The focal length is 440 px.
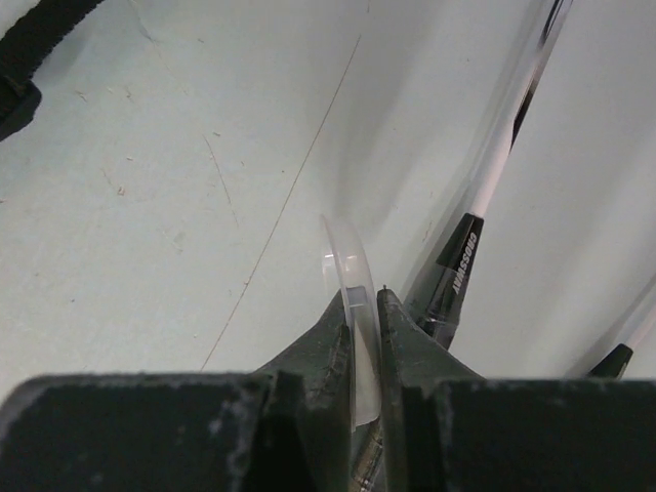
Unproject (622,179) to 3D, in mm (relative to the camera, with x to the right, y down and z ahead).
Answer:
(167, -38, 235)

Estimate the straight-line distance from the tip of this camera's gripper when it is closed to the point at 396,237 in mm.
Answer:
56

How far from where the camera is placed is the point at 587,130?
8.49 inches

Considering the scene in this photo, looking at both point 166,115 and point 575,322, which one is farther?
point 575,322

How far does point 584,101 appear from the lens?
8.23 inches

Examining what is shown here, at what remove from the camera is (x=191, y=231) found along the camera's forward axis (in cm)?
16.8

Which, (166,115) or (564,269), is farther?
(564,269)

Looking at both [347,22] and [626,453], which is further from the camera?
[347,22]

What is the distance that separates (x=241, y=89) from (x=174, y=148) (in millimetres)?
31

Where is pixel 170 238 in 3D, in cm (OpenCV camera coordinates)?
(-5.7, -0.3, 16.6)

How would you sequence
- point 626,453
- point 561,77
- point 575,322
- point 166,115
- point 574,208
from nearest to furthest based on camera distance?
point 626,453 < point 166,115 < point 561,77 < point 574,208 < point 575,322

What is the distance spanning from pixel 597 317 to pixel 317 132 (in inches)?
8.51

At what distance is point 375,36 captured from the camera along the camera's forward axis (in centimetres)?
16.7

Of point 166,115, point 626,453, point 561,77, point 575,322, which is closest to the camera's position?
point 626,453

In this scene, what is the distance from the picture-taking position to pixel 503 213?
0.214 metres

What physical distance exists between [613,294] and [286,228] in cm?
21.7

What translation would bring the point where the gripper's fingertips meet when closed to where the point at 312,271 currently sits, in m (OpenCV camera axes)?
(-0.019, -0.007, 0.040)

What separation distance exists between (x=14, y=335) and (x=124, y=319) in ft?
0.110

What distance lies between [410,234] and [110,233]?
0.120 meters

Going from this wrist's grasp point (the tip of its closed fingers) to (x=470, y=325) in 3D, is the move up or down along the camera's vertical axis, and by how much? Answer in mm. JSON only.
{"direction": "down", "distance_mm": 24}

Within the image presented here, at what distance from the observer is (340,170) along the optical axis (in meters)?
0.179

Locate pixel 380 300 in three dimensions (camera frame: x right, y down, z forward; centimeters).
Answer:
(1.6, 1.6, 12.8)

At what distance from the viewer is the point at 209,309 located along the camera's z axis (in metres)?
0.179

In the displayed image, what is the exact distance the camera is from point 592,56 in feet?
0.663

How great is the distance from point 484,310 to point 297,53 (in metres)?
0.156

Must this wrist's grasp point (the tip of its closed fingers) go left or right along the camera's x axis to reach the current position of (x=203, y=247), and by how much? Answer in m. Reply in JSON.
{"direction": "left", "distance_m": 0.059}

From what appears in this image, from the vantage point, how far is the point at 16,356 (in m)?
0.162
